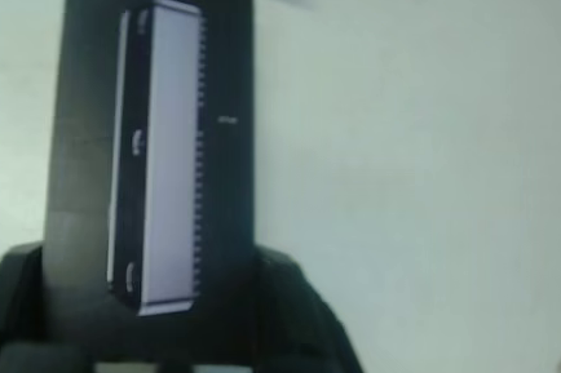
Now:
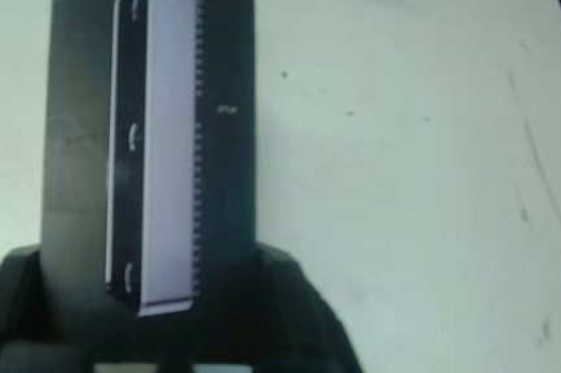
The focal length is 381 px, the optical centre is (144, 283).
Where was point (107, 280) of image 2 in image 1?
moved
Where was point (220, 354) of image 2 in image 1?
moved
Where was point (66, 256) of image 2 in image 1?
moved
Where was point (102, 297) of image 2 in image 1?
moved
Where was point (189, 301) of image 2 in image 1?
moved
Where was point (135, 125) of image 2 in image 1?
moved
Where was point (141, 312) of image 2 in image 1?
moved
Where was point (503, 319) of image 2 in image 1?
[538, 56]
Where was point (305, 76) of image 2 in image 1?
out of view
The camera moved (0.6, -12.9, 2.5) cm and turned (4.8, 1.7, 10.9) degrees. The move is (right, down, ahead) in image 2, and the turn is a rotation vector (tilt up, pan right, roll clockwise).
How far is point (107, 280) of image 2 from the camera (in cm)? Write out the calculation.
In image 1: it moved, so can't triangulate
Depth by eye ≈ 9.7 cm
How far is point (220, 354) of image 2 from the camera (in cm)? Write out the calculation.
In image 1: it moved, so can't triangulate
Depth by eye ≈ 9.6 cm
